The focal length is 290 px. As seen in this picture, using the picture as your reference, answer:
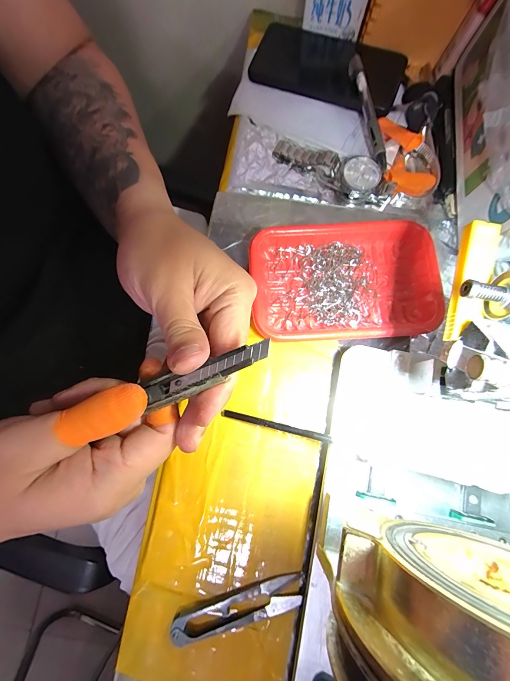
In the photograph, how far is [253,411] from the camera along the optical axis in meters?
0.24

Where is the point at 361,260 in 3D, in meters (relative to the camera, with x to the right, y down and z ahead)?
(0.101, -0.076, 0.278)

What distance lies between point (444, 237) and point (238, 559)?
0.35 metres

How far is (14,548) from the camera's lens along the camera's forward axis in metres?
0.33

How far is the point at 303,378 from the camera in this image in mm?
256

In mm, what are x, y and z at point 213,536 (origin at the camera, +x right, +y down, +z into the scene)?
(-33, 152, 228)

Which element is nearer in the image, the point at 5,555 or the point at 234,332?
the point at 234,332

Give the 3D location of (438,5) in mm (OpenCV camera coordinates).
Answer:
(218, -398, 348)

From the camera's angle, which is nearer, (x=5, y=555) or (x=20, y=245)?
(x=20, y=245)

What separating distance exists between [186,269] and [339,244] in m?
0.17

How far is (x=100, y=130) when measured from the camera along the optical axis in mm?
229

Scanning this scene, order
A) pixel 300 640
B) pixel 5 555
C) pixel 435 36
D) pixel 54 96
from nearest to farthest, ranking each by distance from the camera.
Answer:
pixel 300 640
pixel 54 96
pixel 5 555
pixel 435 36

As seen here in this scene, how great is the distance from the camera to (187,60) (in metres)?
0.44

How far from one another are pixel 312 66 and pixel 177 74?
217 millimetres

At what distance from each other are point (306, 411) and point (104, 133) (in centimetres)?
27.2

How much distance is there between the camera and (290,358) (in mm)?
259

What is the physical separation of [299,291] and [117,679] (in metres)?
0.34

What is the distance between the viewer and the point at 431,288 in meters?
0.27

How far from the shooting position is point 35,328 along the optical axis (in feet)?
0.87

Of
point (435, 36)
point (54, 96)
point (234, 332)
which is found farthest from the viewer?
point (435, 36)

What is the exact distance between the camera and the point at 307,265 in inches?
10.78

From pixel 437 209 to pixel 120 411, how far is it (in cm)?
35.1
